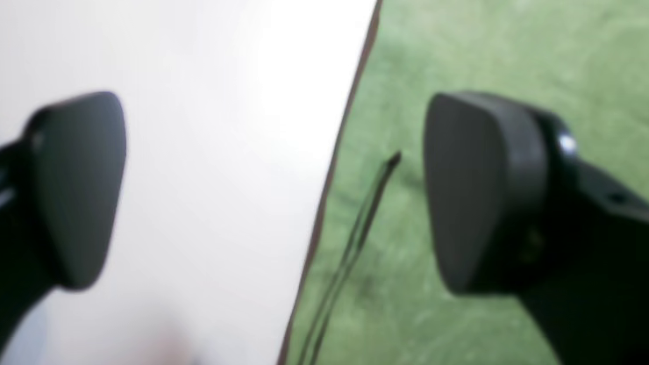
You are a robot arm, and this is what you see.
depth at point (355, 16) (centimetres): 25
distance between point (389, 207) and point (355, 16) (centimetres): 10
lens-to-point (6, 31) distance (centimetres): 20
point (244, 15) depth (from camera) (centimetres): 23
est. distance point (516, 188) to point (155, 38) (centimetres): 19
camera proximity point (155, 38) vs point (516, 188): point (516, 188)
point (257, 295) depth estimate (centimetres): 21
camera depth of point (389, 207) (centimetres): 23
